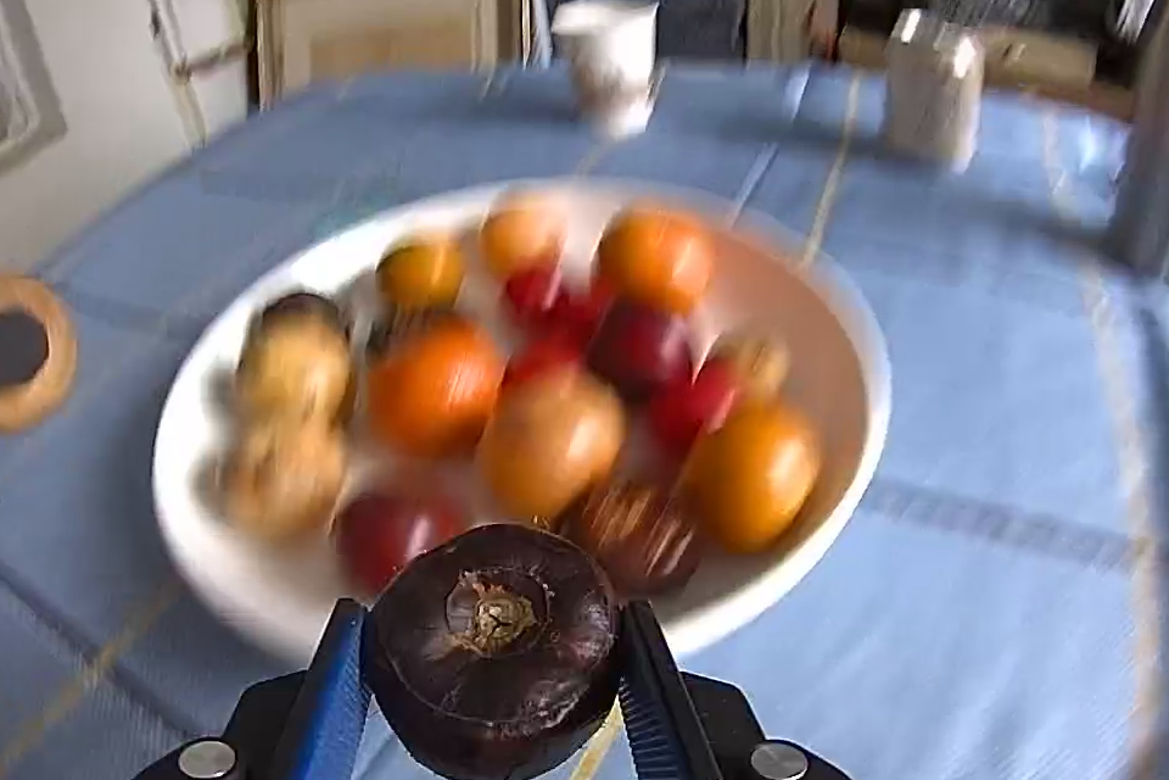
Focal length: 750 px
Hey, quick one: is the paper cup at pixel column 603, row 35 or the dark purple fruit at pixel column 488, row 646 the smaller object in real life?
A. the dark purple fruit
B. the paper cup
A
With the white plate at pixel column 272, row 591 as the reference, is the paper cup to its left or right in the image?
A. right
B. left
A
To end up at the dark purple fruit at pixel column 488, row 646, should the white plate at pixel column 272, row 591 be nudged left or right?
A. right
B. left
A
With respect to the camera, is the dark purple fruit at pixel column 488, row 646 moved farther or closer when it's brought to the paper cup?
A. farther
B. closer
A
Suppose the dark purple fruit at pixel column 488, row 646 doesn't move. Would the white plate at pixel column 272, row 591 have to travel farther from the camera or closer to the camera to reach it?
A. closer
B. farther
A
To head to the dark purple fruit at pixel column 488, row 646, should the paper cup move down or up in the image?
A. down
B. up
A
